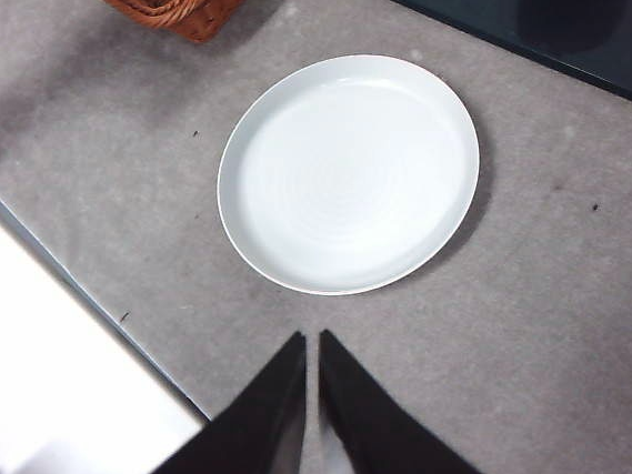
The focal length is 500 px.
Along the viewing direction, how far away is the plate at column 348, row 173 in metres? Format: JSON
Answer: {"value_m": 0.363}
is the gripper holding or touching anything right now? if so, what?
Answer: no, nothing
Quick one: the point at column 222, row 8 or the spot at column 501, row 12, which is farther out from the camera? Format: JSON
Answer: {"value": "point at column 222, row 8"}
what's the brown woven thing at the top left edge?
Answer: a wicker basket
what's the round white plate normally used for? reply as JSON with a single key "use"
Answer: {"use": "serving or holding food"}
